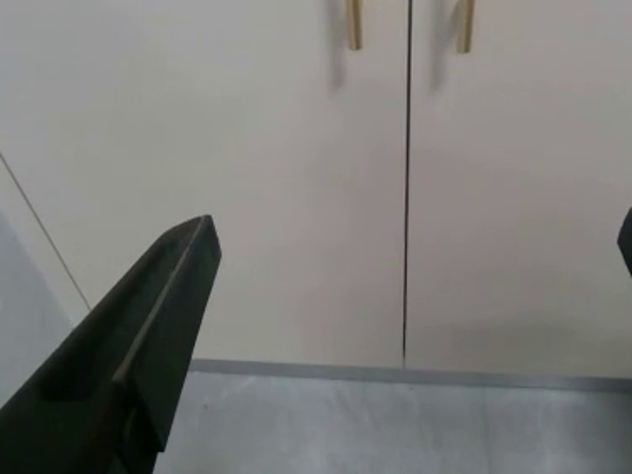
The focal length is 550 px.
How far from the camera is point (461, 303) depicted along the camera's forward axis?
25.73 inches

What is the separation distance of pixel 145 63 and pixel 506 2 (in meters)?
0.303

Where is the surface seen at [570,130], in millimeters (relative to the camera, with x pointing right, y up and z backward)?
(230, 97, -473)

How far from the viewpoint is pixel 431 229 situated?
0.577 meters

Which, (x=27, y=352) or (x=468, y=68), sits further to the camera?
(x=27, y=352)

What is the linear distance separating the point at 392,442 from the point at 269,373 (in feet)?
0.768

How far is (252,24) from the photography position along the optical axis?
45.4 centimetres

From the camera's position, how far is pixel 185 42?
18.65 inches

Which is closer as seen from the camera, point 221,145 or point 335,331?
point 221,145

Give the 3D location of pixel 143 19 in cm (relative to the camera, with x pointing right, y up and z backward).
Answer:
(-13.7, 17.5, -46.5)

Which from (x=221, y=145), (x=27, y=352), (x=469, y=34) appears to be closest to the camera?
(x=469, y=34)

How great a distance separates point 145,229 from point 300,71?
0.883ft

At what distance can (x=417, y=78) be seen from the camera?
463mm

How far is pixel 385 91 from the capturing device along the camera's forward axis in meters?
0.476

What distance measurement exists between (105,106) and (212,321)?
31.3cm

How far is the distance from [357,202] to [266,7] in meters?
0.207

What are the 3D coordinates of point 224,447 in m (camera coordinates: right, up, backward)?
(-0.137, -0.323, -0.847)

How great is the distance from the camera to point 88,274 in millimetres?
700

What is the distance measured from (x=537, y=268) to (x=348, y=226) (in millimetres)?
219

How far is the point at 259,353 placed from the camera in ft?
2.540

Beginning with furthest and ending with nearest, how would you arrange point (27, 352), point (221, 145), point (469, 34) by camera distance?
point (27, 352) → point (221, 145) → point (469, 34)

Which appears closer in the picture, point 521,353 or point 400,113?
point 400,113

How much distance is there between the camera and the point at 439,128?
49.2 centimetres
